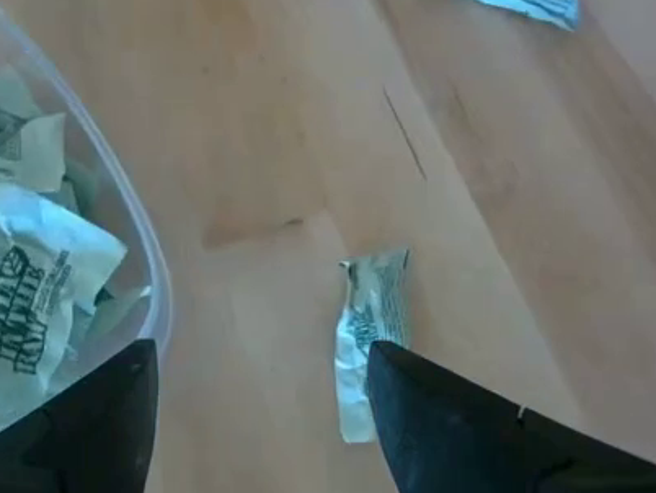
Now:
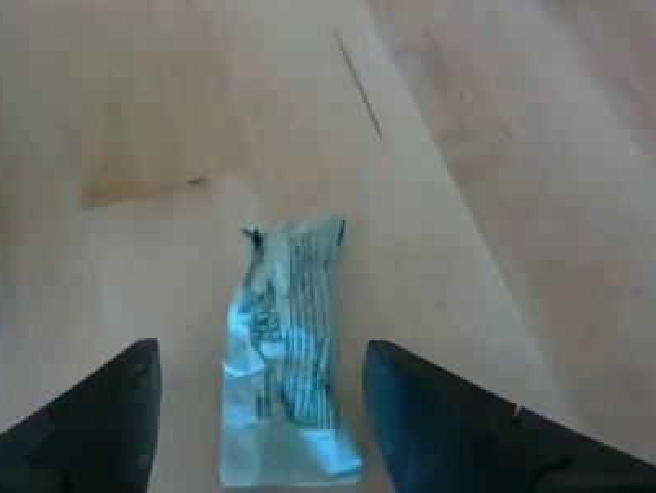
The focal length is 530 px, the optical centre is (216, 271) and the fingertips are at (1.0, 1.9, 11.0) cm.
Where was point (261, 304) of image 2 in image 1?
[363, 320]
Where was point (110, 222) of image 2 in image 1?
[231, 260]
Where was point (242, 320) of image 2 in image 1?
[348, 330]
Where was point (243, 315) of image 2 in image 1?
[349, 327]
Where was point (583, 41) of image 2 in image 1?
[563, 91]
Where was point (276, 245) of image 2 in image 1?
[367, 275]
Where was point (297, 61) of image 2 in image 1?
[356, 115]
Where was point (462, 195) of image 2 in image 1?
[485, 222]
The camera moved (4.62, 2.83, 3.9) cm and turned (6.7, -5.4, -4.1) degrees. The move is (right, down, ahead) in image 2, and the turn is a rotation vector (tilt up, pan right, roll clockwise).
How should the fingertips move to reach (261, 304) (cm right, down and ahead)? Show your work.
Match in image 1: (363, 320)
Lens distortion: small
Corrected for the turn = (363, 320) rotated by (-6.7, 5.4, 4.1) degrees = (415, 399)
Disparity in x = 415 - 261 = 154 px
Pixels from centre = 415 - 216 = 199 px
Depth = (focal length · move right - pixels from centre · move ahead) / disparity = (530 · 4.62 - 199 · 3.9) / 154 = (2448.6 - 776.1) / 154 = 1672.5 / 154 = 10.9 cm
Right of the camera = (x - centre x) · depth / focal length = (261 - 216) · 10.9 / 530 = 0.9 cm
Down from the camera = (y - centre y) · depth / focal length = (304 - 271) · 10.9 / 530 = 0.7 cm
From the fingertips = (right, down, depth) - fingertips = (0.9, 0.7, 10.9) - (1.0, 1.9, 11.0) = (-0.1, -1.2, -0.1) cm
Between the fingers? maybe
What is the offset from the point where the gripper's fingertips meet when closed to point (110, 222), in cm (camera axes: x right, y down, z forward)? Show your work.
Match in image 1: (231, 260)
Lens distortion: small
Corrected for the turn = (231, 260) rotated by (-6.7, 5.4, 4.1) degrees = (280, 325)
Disparity in x = 280 - 110 = 170 px
Pixels from centre = 280 - 216 = 64 px
Depth = (focal length · move right - pixels from centre · move ahead) / disparity = (530 · 4.62 - 64 · 3.9) / 170 = (2448.6 - 249.6) / 170 = 2199 / 170 = 12.9 cm
Right of the camera = (x - centre x) · depth / focal length = (110 - 216) · 12.9 / 530 = -2.6 cm
Down from the camera = (y - centre y) · depth / focal length = (222 - 271) · 12.9 / 530 = -1.2 cm
From the fingertips = (right, down, depth) - fingertips = (-2.6, -1.2, 12.9) - (1.0, 1.9, 11.0) = (-3.6, -3.1, 1.9) cm
Between the fingers? no
